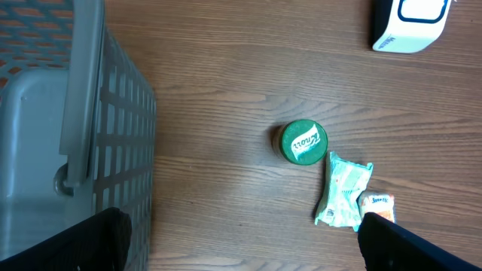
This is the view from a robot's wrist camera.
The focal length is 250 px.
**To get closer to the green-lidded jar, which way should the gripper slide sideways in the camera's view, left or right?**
Right.

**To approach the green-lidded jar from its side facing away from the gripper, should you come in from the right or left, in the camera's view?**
Right.

